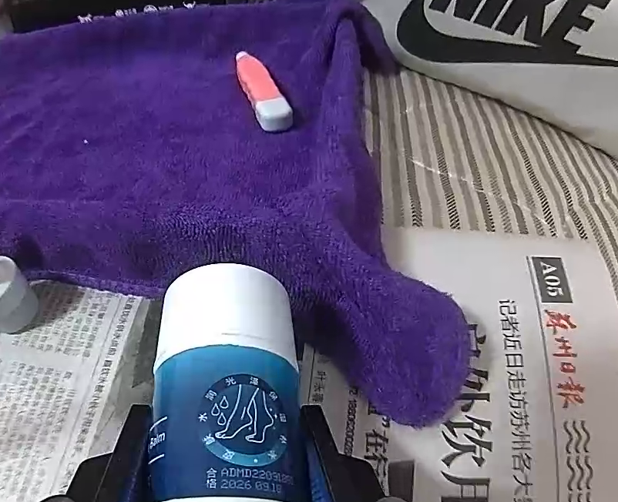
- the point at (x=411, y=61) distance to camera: 273 mm
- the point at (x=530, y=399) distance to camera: 129 mm
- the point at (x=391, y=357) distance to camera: 126 mm
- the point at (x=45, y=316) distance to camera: 156 mm
